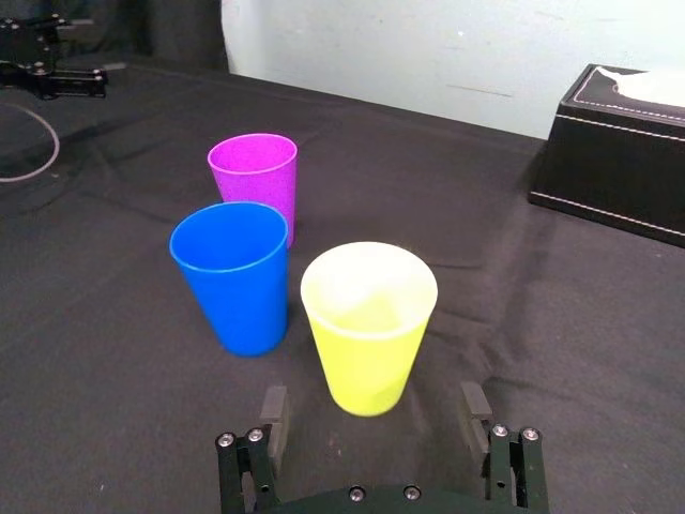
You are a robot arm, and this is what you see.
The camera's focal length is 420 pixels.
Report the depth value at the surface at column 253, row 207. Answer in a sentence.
Relative to the camera, the surface at column 253, row 207 sits at a depth of 25.3 cm.

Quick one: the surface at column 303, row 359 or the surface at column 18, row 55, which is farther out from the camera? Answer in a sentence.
Between the surface at column 18, row 55 and the surface at column 303, row 359, the more distant from the lens is the surface at column 18, row 55.

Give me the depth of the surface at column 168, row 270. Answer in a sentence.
The camera is separated from the surface at column 168, row 270 by 33.0 cm.

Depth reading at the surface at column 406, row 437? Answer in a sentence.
In camera coordinates, the surface at column 406, row 437 has a depth of 22.7 cm.

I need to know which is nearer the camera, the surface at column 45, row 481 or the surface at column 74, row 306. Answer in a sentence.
In this photo, of the surface at column 45, row 481 and the surface at column 74, row 306, the one closer to the camera is the surface at column 45, row 481.

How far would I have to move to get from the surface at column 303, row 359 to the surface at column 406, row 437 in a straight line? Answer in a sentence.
Going straight from the surface at column 303, row 359 to the surface at column 406, row 437 covers 7.9 cm.

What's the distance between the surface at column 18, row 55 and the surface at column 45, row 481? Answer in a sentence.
The distance from the surface at column 18, row 55 to the surface at column 45, row 481 is 34.5 cm.

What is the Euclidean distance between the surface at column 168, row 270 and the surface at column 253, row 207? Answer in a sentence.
The vector from the surface at column 168, row 270 to the surface at column 253, row 207 has a length of 12.0 cm.

